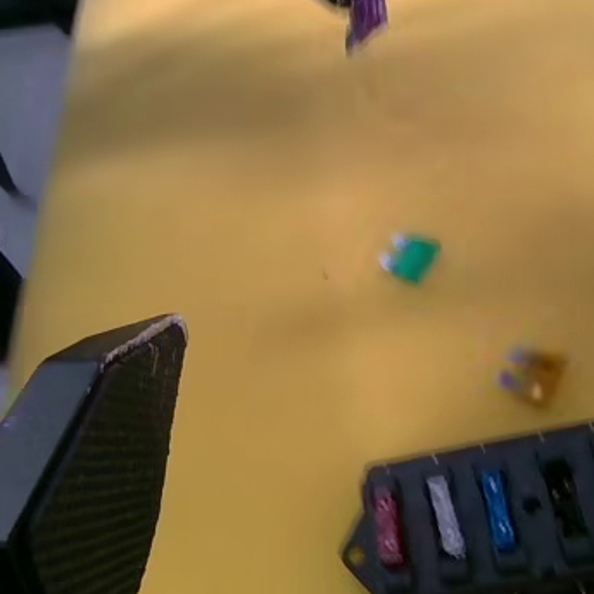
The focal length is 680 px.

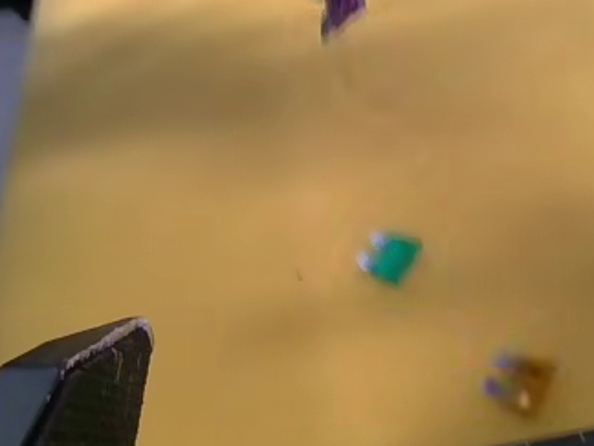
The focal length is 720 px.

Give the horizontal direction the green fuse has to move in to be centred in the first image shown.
Left
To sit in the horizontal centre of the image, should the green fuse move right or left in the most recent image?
Left
